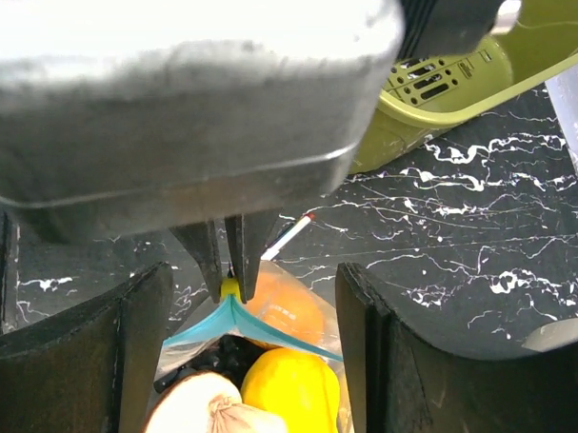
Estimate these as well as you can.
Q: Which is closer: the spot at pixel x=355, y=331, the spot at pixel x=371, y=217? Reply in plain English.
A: It's the spot at pixel x=355, y=331.
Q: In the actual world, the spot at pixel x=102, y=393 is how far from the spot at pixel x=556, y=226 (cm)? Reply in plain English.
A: My estimate is 61.8 centimetres.
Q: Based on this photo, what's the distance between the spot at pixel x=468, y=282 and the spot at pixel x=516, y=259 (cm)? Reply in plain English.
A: I get 8.2 centimetres.
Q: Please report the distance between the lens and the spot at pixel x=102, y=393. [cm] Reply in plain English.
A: It's roughly 7.6 centimetres from the lens.
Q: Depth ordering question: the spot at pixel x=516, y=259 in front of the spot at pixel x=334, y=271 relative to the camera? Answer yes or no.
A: No.
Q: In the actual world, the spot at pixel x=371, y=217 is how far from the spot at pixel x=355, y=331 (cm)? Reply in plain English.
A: Approximately 37.8 centimetres.
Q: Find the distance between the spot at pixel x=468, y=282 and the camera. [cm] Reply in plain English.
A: Roughly 48.8 centimetres.
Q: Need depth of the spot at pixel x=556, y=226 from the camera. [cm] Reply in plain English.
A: Around 55.5 centimetres.
